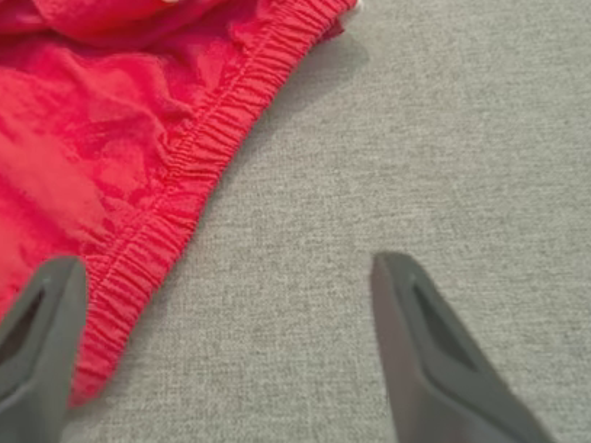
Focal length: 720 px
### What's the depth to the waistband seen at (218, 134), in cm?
23.1 cm

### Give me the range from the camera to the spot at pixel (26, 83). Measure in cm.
24.7 cm

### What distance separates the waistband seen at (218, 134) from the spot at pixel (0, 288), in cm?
8.4 cm

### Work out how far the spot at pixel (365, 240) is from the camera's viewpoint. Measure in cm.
21.7 cm

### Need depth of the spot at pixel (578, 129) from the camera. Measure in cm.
24.3 cm

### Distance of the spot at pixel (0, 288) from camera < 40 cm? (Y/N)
Y

